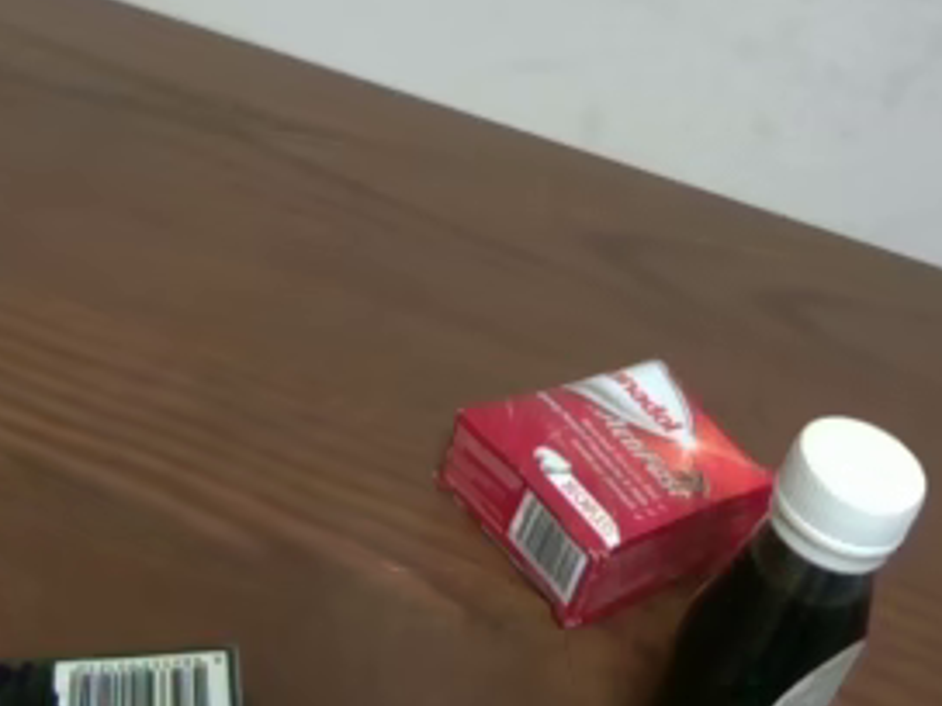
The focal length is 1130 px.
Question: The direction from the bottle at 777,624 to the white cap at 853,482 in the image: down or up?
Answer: up

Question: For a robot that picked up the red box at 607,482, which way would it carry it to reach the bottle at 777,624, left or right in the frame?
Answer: right

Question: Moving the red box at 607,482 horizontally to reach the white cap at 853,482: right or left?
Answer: right

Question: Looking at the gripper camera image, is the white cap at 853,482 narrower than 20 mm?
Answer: no

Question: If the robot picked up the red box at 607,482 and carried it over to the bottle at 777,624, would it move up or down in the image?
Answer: down

